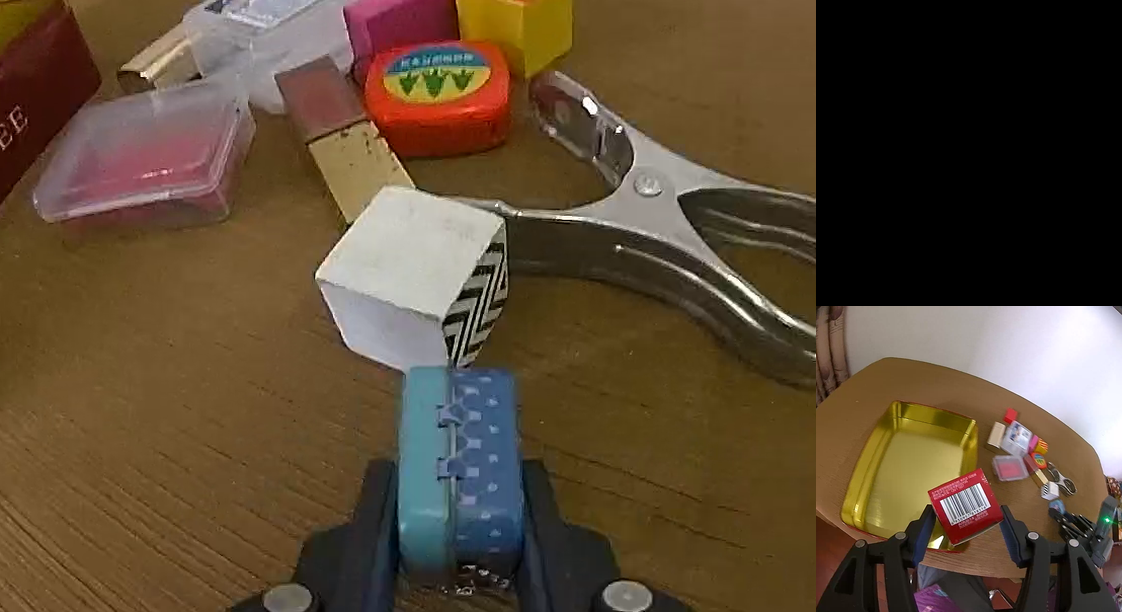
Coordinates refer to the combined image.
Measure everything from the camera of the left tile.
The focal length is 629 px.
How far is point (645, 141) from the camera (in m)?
0.148
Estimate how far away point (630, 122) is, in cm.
19.2
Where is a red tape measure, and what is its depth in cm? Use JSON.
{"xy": [439, 95], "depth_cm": 17.6}
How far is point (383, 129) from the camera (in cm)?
17.4
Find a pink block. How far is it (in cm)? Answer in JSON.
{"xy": [414, 14], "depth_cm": 20.2}
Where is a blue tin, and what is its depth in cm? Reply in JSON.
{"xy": [459, 470], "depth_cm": 9.5}
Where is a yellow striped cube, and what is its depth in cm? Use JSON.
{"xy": [515, 10], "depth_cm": 18.7}
